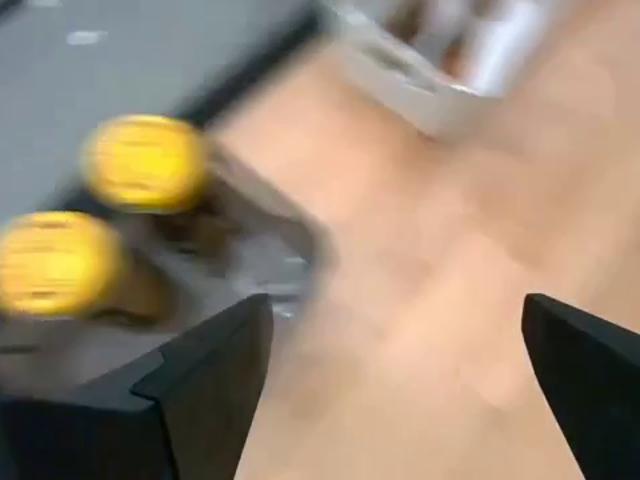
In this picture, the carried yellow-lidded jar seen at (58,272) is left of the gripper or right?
left
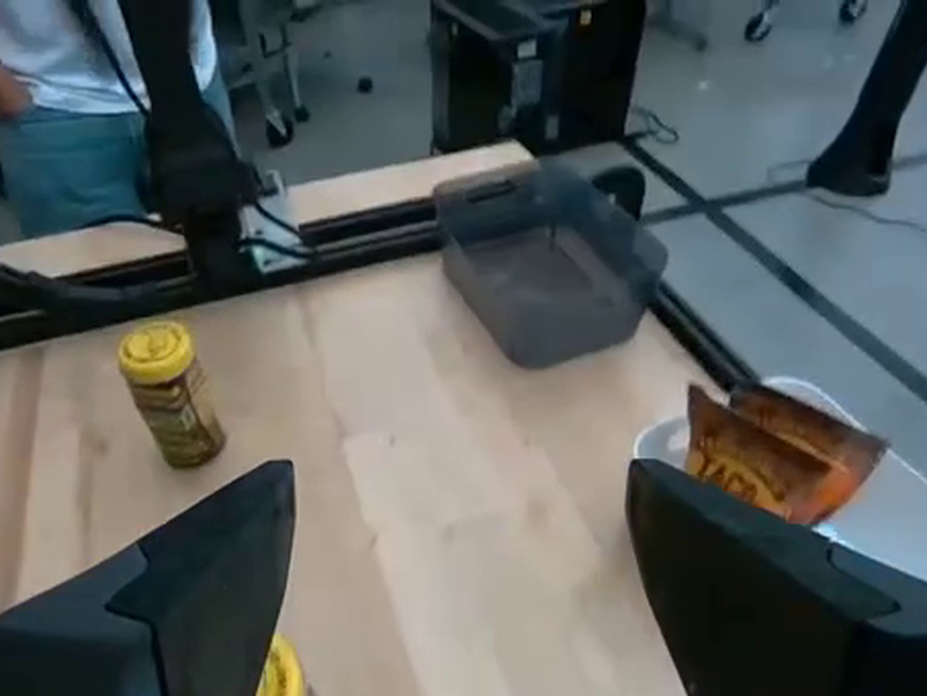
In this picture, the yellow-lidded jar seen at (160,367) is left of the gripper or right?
left
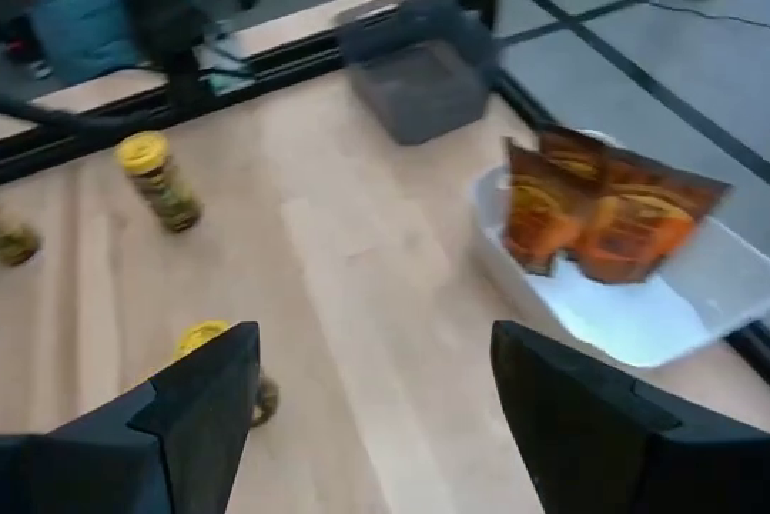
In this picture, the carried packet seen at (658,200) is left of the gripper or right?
right
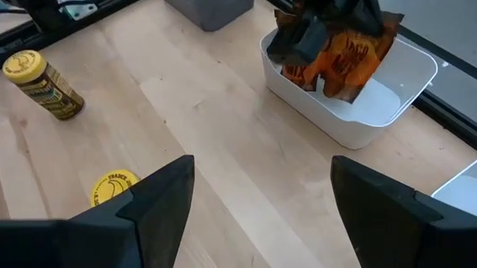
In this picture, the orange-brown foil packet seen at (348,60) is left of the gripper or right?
right
